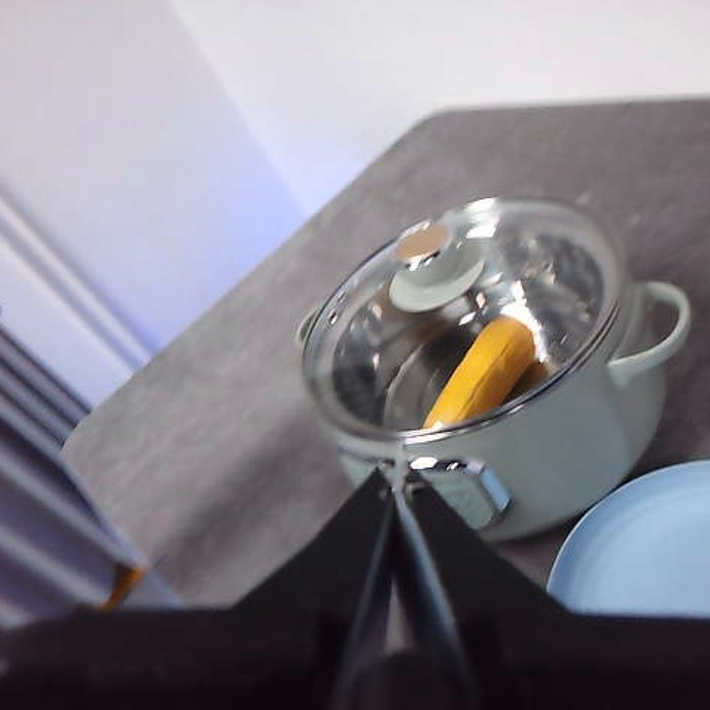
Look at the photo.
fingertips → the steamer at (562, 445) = 11.5 in.
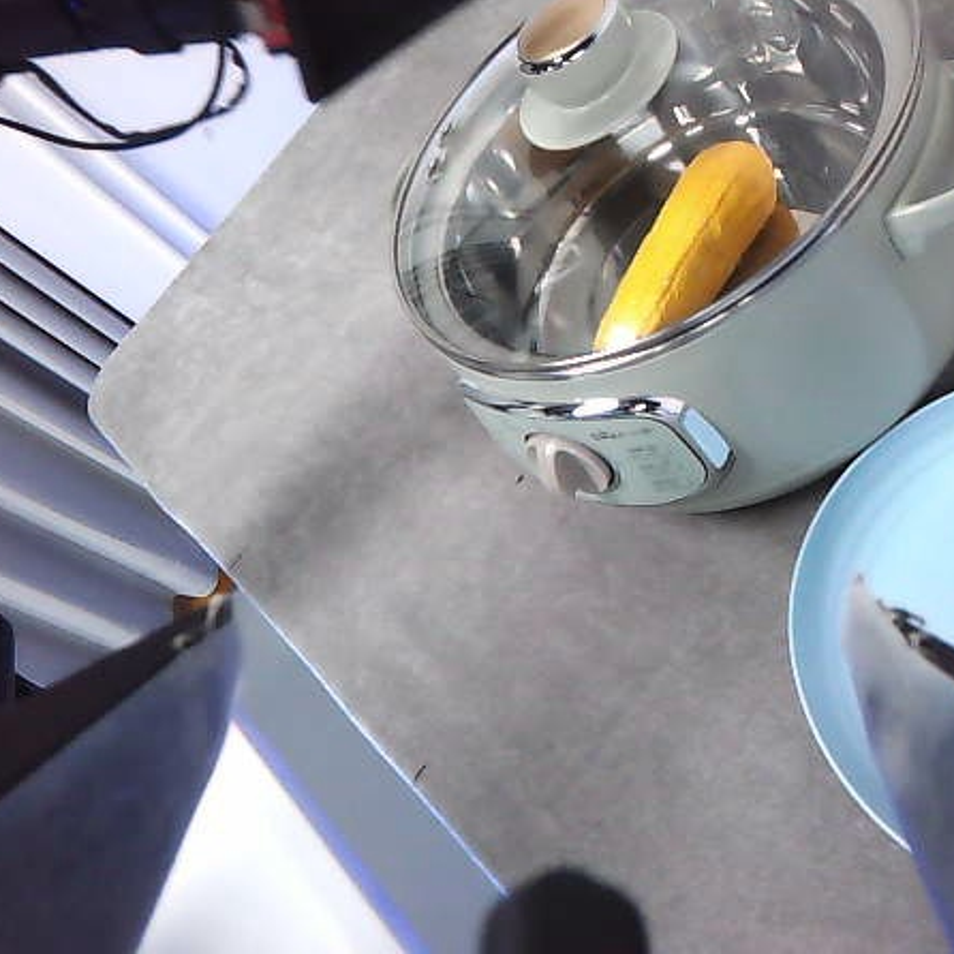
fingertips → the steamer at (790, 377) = 9.8 in.
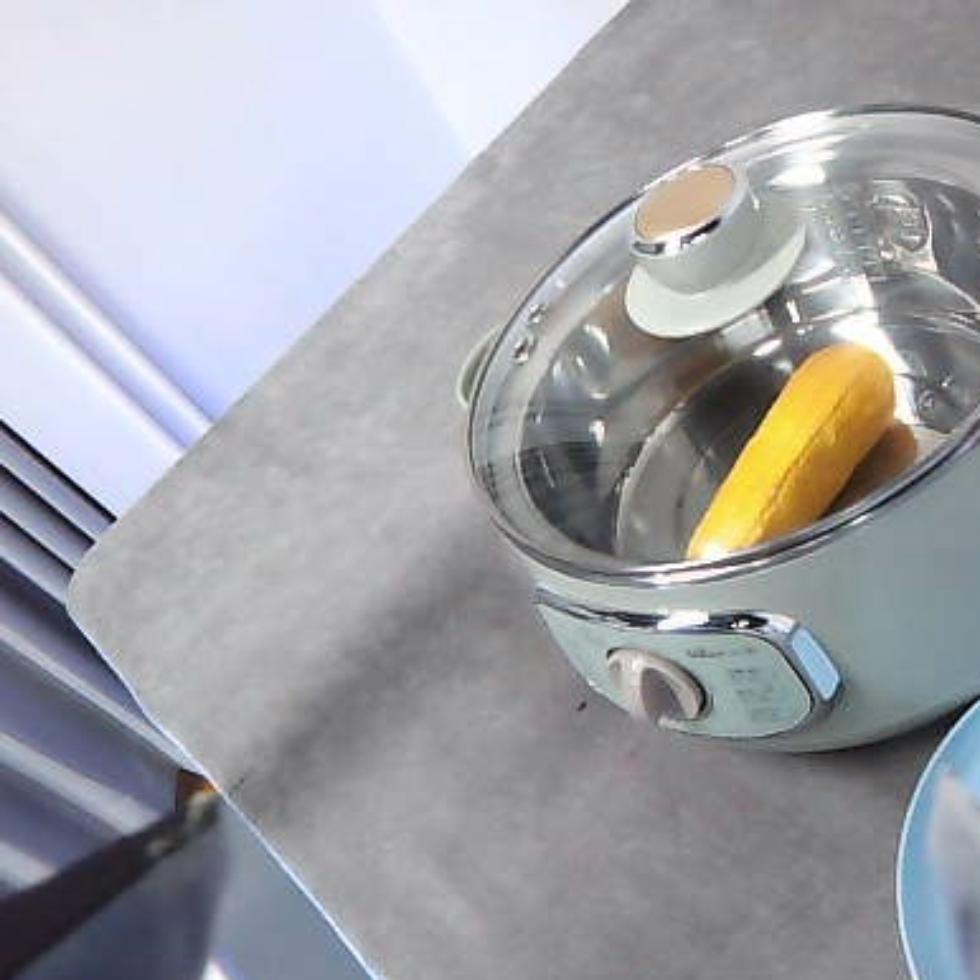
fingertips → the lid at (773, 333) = 16.7 in.
